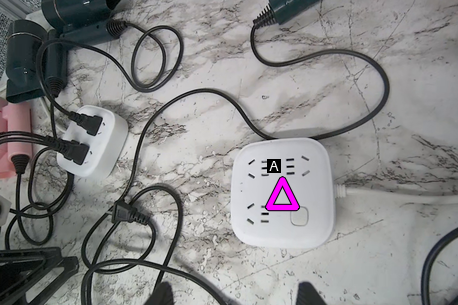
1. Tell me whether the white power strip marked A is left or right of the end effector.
Right
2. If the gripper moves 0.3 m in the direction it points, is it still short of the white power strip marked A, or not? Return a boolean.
False
